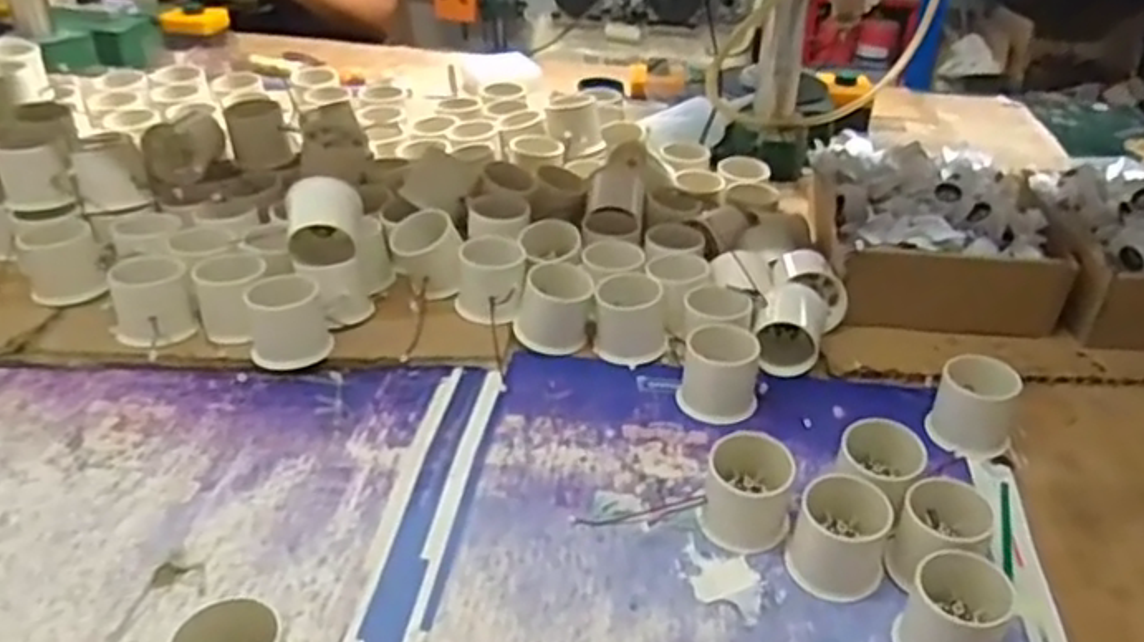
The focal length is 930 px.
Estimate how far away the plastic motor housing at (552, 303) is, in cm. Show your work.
Opposite edges: (552, 261), (552, 356)
Real span ≈ 7.3 cm
Span in the image = 356 − 261 = 95 px
Distance = focal length × real span / span in the image = 930 × 7.3 / 95 = 71.5 cm
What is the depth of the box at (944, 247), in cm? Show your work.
Opposite edges: (816, 235), (1054, 235)
Real span ≈ 20.8 cm
Span in the image = 1054 − 816 = 238 px
Distance = focal length × real span / span in the image = 930 × 20.8 / 238 = 81.3 cm
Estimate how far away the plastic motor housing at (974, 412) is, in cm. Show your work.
Opposite edges: (987, 355), (959, 456)
Real span ≈ 7.2 cm
Span in the image = √((987 − 959)² + (456 − 355)²) = 105 px
Distance = focal length × real span / span in the image = 930 × 7.2 / 105 = 63.8 cm
